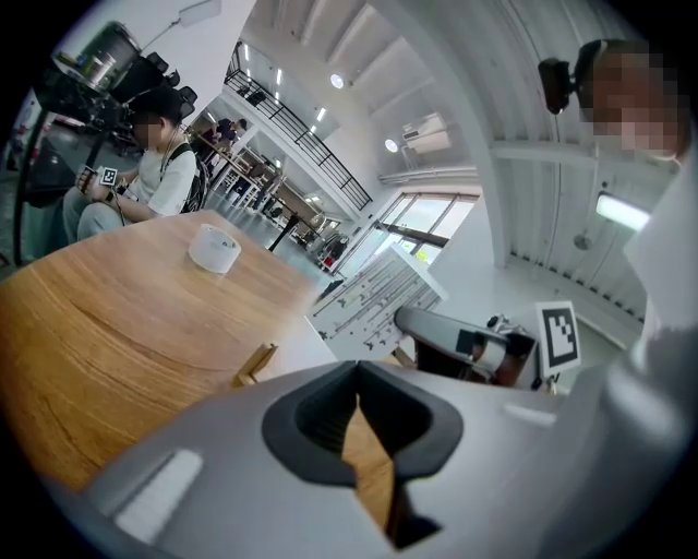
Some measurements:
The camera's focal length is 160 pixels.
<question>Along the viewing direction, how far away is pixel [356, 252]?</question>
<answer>5.29 meters</answer>
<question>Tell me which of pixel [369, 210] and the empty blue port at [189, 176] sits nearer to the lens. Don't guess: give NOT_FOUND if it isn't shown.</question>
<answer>NOT_FOUND</answer>
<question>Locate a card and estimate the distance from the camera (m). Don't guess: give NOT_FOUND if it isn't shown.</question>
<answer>[375, 292], 0.18 meters</answer>
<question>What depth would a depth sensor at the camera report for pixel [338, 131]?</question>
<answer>4.28 meters</answer>
